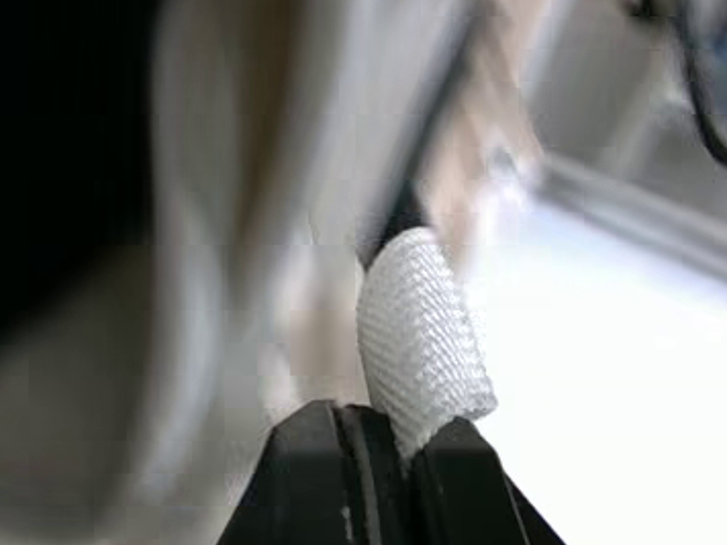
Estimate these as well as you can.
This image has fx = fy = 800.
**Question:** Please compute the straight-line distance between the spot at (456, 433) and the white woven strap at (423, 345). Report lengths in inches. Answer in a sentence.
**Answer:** As the crow flies, the spot at (456, 433) to the white woven strap at (423, 345) is 0.4 in.

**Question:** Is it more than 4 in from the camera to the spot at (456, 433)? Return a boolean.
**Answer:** false

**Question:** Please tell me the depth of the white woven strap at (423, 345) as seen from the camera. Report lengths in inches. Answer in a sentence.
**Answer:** The white woven strap at (423, 345) sits 3.2 in from the camera.

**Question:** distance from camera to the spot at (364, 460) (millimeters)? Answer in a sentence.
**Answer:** The spot at (364, 460) sits 75 mm from the camera.

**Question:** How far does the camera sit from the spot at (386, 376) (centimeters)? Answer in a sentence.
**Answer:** Along the camera's viewing axis, the spot at (386, 376) is 8.3 cm out.

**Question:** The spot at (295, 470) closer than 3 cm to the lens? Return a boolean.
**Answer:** false

